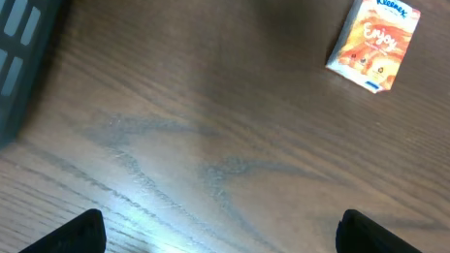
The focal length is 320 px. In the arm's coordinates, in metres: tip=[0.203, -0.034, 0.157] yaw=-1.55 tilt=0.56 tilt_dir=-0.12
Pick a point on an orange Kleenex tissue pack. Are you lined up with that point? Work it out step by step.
Orange Kleenex tissue pack: at (369, 52)
Spot straight below the gripper: (200, 175)
Offset right in the image ≈ 0.131 m
Offset up in the image ≈ 0.099 m
Image right, in the arm's axes = (cos(yaw), sin(yaw)) = (cos(-1.55), sin(-1.55)) = (0.021, -1.000)
Image up, in the arm's axes = (-sin(yaw), cos(yaw)) = (1.000, 0.021)
Move = offset right × image right + offset up × image up = 0.131 × (0.021, -1.000) + 0.099 × (1.000, 0.021) = (0.102, -0.129) m
Target = tip + move = (0.203, -0.034) + (0.102, -0.129) = (0.305, -0.163) m
Distance to move = √(0.102² + (-0.129)²) = 0.164 m
Lined up (within 0.02 m)? 0.164 ≥ 0.02, so no
